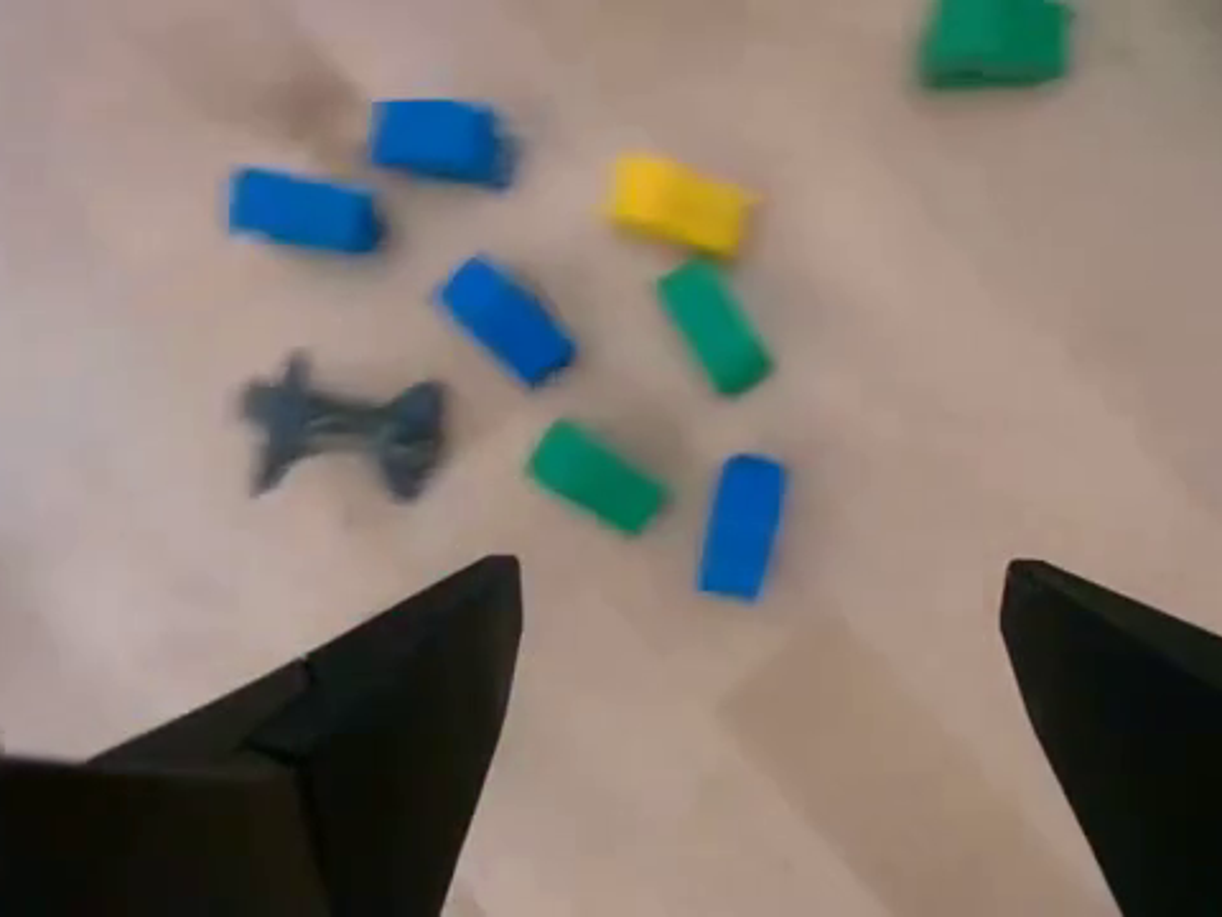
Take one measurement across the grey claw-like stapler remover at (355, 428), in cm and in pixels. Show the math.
Actual size ≈ 5.0 cm
Edge pixels: (254, 424), (445, 433)
Size in pixels = √((445 − 254)² + (433 − 424)²) = 191 px
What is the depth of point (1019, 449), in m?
0.23
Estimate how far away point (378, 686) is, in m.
0.07
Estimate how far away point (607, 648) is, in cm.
24.4
